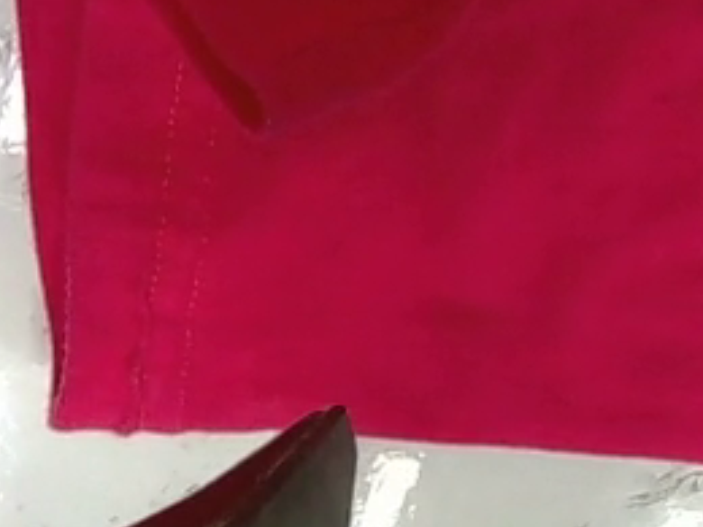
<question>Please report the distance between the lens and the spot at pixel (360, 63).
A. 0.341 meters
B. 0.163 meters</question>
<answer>B</answer>
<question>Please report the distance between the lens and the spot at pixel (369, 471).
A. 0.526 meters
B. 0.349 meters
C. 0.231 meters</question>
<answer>C</answer>
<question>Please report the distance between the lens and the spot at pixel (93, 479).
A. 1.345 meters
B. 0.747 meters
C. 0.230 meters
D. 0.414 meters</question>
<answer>C</answer>
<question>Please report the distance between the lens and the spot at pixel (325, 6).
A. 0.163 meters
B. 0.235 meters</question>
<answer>A</answer>
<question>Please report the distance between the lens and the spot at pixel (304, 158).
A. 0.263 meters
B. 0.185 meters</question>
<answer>B</answer>
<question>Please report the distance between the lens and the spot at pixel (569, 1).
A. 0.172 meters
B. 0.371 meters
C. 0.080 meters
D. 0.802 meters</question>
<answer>A</answer>
